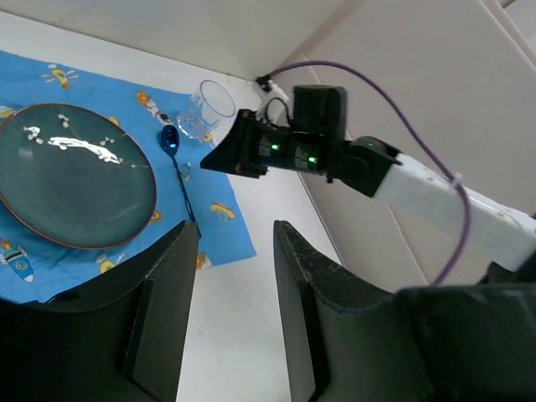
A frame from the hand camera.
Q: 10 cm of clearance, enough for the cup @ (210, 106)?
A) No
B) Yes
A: B) Yes
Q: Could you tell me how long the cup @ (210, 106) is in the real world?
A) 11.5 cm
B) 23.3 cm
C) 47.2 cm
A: A) 11.5 cm
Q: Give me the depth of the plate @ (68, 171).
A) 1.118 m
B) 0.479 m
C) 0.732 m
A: B) 0.479 m
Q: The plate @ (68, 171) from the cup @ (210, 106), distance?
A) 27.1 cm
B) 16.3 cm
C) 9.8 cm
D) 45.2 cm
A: A) 27.1 cm
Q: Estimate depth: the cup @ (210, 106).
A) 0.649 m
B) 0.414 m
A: A) 0.649 m
